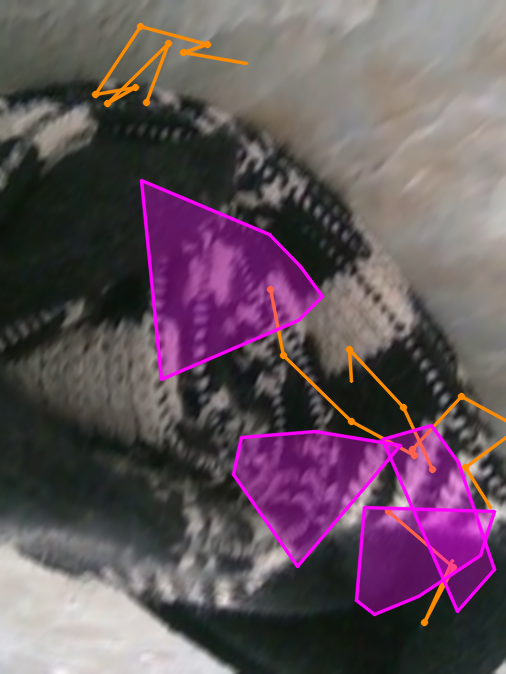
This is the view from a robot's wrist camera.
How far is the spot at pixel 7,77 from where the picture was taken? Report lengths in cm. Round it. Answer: 10
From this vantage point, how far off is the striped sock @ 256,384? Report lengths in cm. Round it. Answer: 10
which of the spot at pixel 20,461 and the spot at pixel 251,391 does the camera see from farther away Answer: spot at pixel 251,391
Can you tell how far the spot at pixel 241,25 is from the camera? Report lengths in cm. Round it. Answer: 9
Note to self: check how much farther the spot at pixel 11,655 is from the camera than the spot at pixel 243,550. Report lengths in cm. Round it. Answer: 13
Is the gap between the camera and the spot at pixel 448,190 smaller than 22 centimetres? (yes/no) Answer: Yes.
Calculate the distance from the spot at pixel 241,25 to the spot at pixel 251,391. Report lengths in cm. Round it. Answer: 4
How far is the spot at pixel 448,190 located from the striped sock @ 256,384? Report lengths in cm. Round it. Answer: 3
